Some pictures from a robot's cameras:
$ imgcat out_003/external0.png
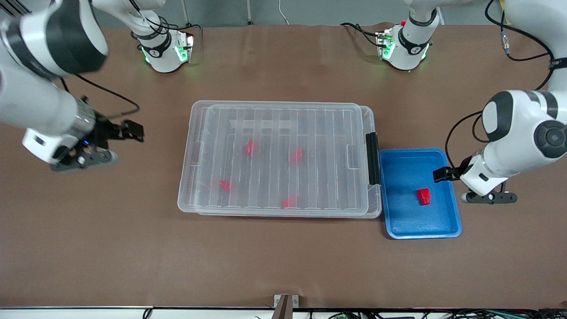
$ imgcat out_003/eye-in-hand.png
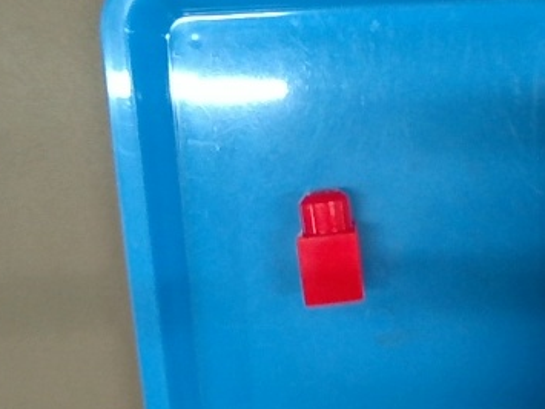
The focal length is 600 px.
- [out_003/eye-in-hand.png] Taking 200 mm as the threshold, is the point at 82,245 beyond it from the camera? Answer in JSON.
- {"estimate": true}
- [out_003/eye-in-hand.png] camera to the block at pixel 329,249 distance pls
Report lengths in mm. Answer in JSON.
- {"estimate_mm": 303}
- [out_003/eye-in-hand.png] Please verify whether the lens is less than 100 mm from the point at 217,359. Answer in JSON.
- {"estimate": false}
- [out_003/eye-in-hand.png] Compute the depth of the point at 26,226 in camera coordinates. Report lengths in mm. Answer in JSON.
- {"estimate_mm": 354}
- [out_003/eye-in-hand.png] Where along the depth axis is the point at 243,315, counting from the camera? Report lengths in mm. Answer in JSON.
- {"estimate_mm": 346}
